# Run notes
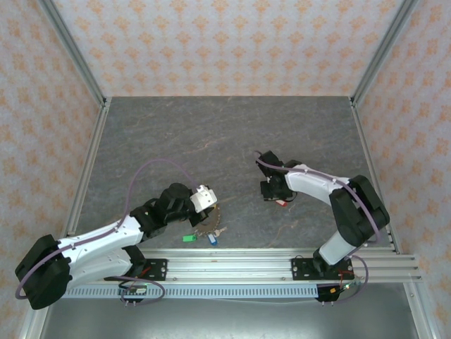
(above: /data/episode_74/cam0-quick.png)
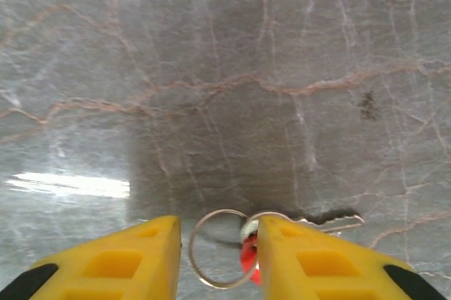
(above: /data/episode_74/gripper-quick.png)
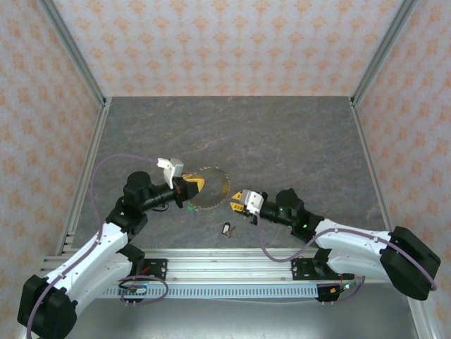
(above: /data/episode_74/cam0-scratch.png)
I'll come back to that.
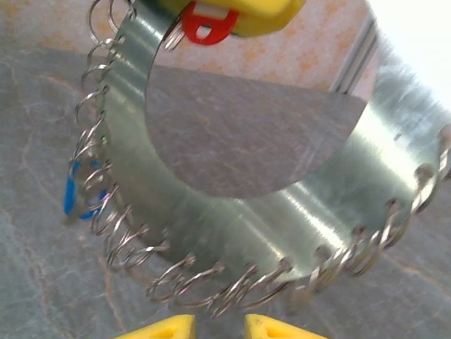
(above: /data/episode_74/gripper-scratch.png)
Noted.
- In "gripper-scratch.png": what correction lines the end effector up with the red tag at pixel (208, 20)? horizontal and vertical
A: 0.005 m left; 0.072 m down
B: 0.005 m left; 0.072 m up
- B: 0.005 m left; 0.072 m up
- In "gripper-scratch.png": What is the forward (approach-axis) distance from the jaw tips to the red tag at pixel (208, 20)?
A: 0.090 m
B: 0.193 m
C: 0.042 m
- A: 0.090 m
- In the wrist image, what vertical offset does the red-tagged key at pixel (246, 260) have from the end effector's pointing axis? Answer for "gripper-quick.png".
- 0.018 m down
